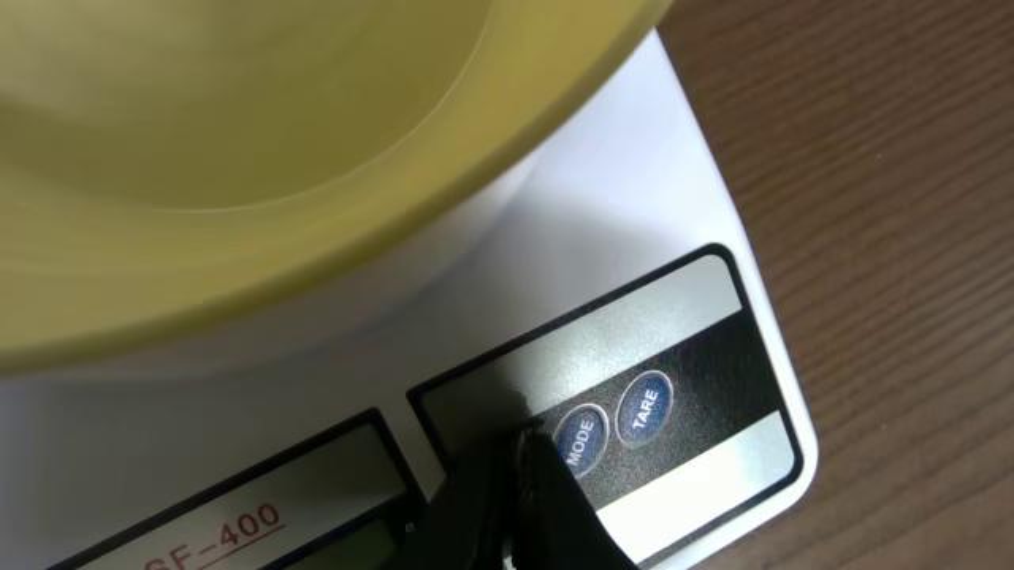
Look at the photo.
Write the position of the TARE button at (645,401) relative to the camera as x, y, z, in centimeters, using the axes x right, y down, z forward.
(2.6, 2.3, 10.0)
